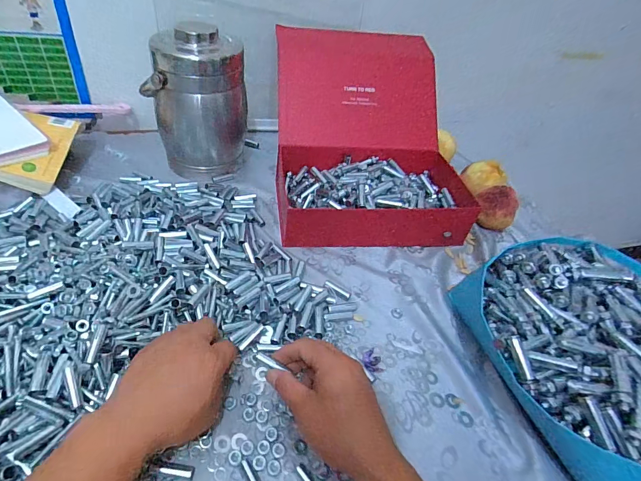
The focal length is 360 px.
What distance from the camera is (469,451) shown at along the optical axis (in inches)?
15.42

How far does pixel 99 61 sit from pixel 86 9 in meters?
0.09

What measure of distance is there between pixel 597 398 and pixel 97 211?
2.074ft

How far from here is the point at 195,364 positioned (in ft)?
1.02

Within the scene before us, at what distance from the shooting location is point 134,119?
744 mm

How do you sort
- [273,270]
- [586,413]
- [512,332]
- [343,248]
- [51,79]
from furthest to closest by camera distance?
[51,79] > [343,248] > [273,270] > [512,332] > [586,413]

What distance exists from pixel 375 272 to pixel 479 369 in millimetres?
179

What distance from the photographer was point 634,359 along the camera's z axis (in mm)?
379

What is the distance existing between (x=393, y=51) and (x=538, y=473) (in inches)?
26.85

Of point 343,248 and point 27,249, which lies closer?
point 27,249

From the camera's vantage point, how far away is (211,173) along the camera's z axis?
0.66 metres

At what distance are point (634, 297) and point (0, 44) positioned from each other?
1023 millimetres

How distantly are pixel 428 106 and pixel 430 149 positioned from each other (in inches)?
3.34

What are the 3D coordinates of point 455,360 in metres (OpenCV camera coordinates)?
(0.162, 0.147, 0.464)

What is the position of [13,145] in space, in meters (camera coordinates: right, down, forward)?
(-0.490, -0.151, 0.522)

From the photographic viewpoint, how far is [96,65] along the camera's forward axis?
658mm

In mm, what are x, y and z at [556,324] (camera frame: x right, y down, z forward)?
(248, 90, 415)

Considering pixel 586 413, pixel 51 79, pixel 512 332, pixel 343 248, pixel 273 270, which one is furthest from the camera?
pixel 51 79

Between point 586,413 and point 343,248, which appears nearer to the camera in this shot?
point 586,413

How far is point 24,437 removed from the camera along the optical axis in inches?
11.49

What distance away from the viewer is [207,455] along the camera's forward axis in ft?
1.11

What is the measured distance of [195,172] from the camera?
66.1 cm

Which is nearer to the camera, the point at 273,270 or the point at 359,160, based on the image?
the point at 273,270
